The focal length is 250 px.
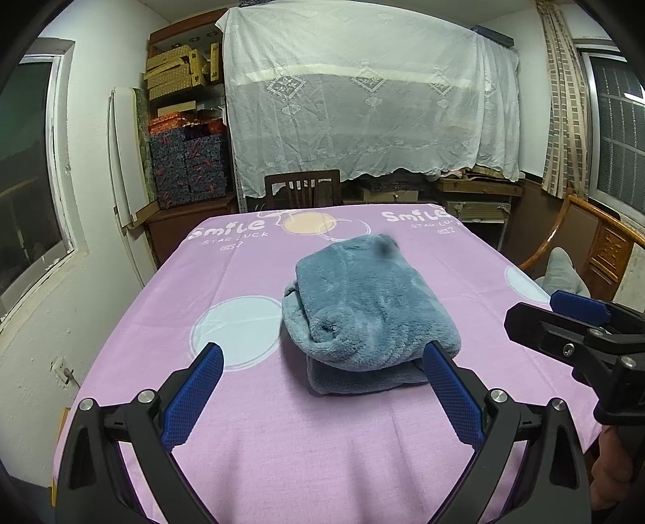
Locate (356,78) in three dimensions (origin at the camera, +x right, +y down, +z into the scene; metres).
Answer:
(0.167, -1.013, 0.986)

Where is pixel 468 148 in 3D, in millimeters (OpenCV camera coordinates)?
(875, -760, 1171)

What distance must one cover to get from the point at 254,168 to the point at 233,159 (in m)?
0.137

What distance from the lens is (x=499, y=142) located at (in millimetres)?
1116

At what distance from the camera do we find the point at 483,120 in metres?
1.076

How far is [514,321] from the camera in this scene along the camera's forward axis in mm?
89

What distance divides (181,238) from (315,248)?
1.148m

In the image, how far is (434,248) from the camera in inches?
22.82

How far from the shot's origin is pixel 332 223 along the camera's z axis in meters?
0.718

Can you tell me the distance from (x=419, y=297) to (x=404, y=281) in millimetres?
31

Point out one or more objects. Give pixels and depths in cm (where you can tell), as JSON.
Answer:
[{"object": "fluffy blue-grey garment", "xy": [368, 312], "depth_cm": 25.4}, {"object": "white lace sheet", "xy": [363, 101]}, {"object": "dark wooden chair", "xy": [302, 189]}]

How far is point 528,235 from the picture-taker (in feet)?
4.133

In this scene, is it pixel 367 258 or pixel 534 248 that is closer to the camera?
pixel 367 258

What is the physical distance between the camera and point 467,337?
31.5 cm

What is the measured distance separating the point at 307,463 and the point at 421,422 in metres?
0.125

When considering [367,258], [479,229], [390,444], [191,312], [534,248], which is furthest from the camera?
[479,229]

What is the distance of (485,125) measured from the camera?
1.089 meters

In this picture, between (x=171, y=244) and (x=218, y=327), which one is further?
(x=171, y=244)
